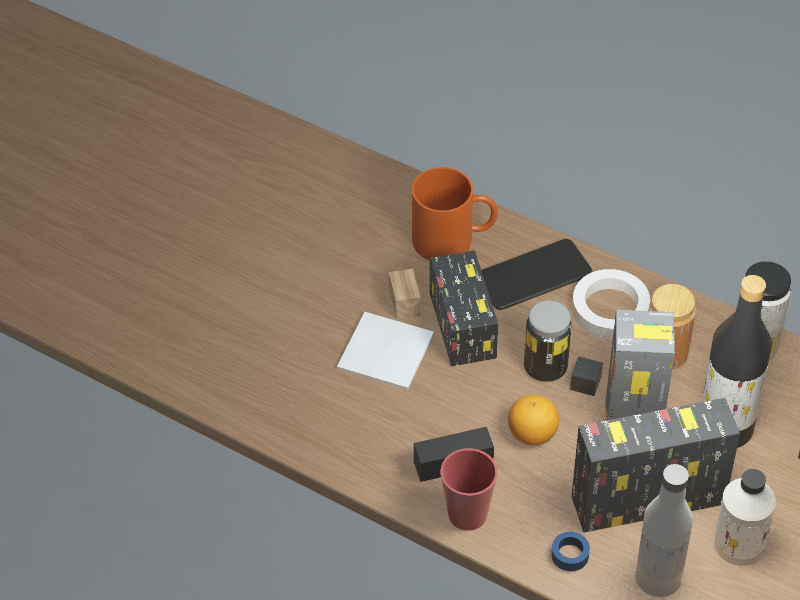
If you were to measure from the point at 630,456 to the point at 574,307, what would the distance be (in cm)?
38.2

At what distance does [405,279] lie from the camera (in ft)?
9.364

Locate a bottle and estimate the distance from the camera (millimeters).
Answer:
[741, 359], 2565 millimeters

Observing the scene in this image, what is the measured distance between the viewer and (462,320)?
275.6 cm

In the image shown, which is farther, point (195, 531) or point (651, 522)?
point (195, 531)

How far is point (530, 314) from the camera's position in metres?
2.718

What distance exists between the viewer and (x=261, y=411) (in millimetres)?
2759

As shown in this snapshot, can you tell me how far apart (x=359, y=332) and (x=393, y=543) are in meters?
0.698

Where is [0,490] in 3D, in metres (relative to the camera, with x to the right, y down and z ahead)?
(-0.697, 0.332, 3.505)

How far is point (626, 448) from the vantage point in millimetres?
2517

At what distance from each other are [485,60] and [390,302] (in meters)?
1.407

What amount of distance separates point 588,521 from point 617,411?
15.9 cm

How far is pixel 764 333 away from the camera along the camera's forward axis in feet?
8.411

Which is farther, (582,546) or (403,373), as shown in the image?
(403,373)

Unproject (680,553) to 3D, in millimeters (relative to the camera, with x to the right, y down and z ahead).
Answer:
(348, 315, 2496)

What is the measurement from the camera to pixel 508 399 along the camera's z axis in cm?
276.8

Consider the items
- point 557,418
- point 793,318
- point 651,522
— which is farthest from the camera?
point 793,318

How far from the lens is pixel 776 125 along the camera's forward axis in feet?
13.298
